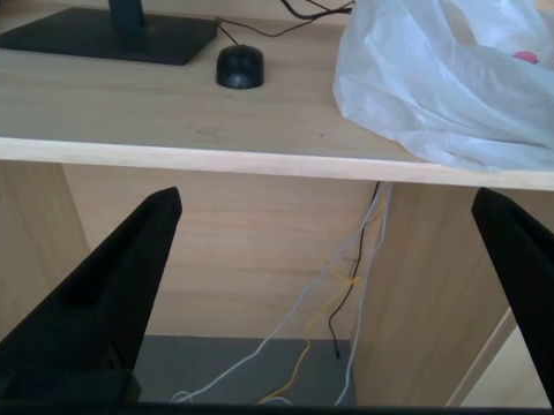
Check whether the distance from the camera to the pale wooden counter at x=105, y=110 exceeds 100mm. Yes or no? Yes.
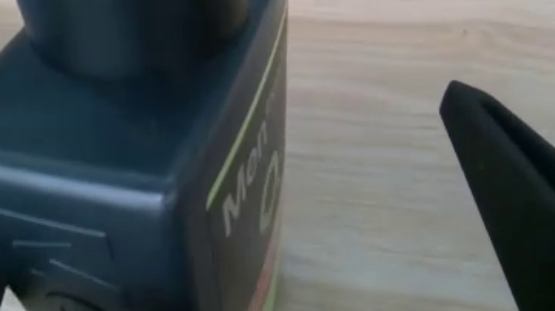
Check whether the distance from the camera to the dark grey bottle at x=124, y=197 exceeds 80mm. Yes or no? No.
